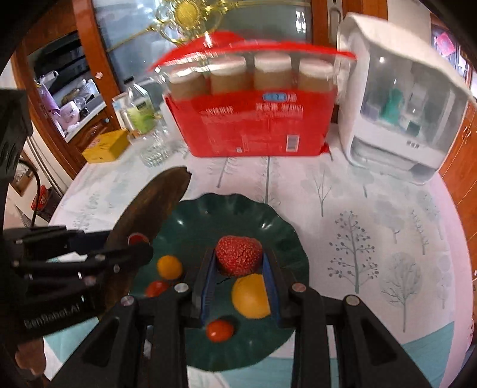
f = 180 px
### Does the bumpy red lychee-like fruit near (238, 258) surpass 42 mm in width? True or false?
False

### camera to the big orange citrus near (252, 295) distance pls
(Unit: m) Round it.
I'd estimate 0.16 m.

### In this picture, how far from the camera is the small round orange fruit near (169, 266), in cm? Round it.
About 21 cm.

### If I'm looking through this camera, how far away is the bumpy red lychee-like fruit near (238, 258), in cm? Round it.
Somewhere near 11 cm.

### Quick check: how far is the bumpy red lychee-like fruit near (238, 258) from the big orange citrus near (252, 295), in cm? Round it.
About 8 cm.

